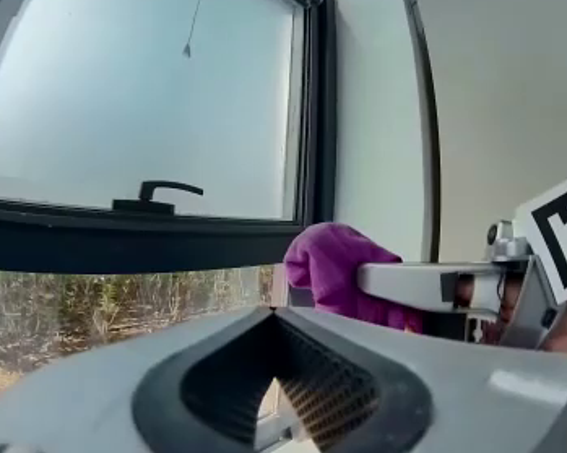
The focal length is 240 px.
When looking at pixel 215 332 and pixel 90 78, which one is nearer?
pixel 215 332

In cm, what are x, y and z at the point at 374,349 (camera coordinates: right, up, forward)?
(3.0, -4.1, 7.6)

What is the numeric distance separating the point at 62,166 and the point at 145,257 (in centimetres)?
23.1

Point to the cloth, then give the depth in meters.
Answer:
(330, 254), 0.199 meters

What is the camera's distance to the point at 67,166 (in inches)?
13.45

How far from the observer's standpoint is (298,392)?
101mm

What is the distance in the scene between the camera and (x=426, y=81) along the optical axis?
506mm

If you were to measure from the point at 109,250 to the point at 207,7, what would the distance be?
622 mm

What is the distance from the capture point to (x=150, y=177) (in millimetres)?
450

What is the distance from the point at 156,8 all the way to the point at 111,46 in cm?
15.0

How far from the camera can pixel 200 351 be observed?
0.07 m

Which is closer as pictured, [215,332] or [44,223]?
[215,332]

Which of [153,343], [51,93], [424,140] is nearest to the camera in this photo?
[153,343]

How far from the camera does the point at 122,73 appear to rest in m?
0.37

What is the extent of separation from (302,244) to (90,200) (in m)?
0.42

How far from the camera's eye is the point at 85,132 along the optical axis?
1.155ft

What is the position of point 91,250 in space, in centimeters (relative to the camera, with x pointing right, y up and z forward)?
(-33.4, -5.4, 36.5)

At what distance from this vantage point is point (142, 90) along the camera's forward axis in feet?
1.33
